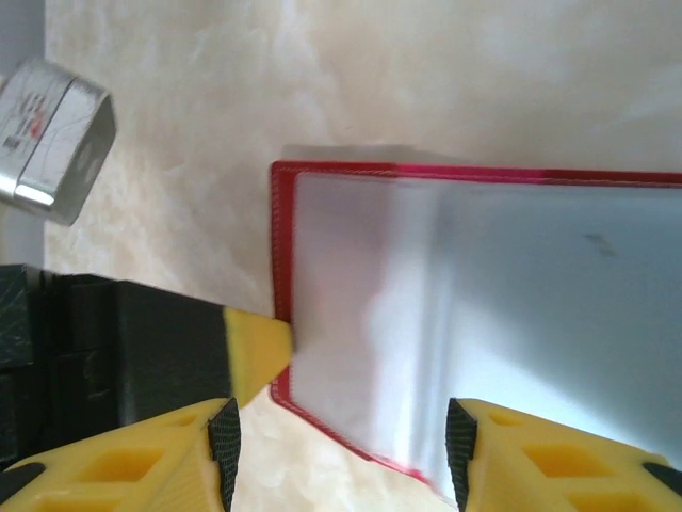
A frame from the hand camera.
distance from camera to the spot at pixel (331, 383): 15.5 cm
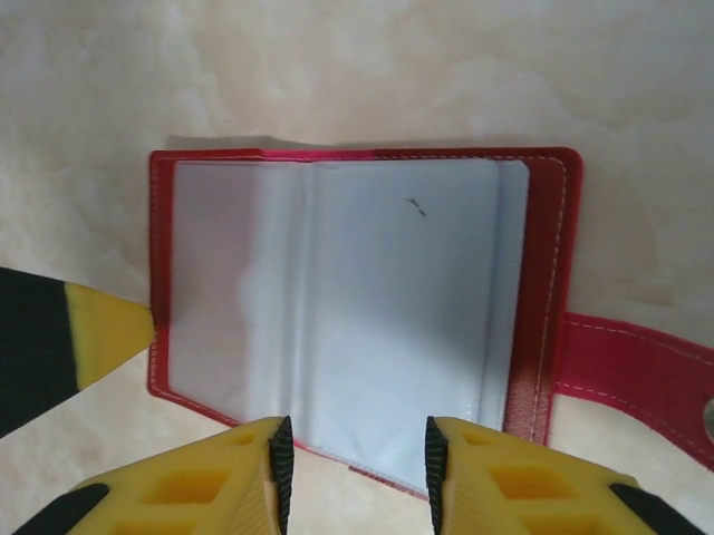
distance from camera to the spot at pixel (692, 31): 9.7 cm
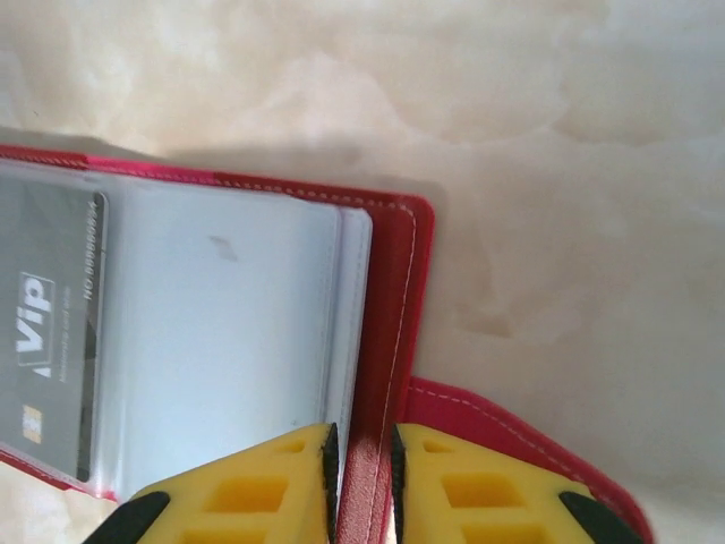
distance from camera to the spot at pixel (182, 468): 11.7 cm
